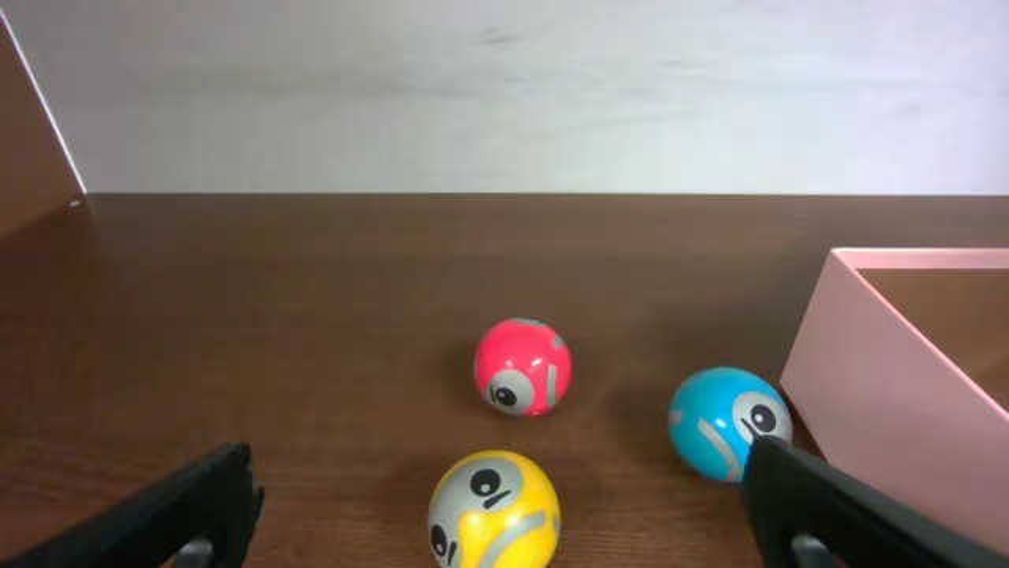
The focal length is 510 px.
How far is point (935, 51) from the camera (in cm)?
51.8
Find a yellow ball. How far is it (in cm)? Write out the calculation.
Location: (495, 510)
Edges: (429, 509), (558, 509)
Apparent span = 558 - 429 = 129 px
Physical span ≈ 5.4 cm
Distance = focal length * physical span / apparent span = 510 * 5.4 / 129 = 21.3 cm
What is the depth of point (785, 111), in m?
0.556
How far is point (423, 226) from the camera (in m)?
0.549
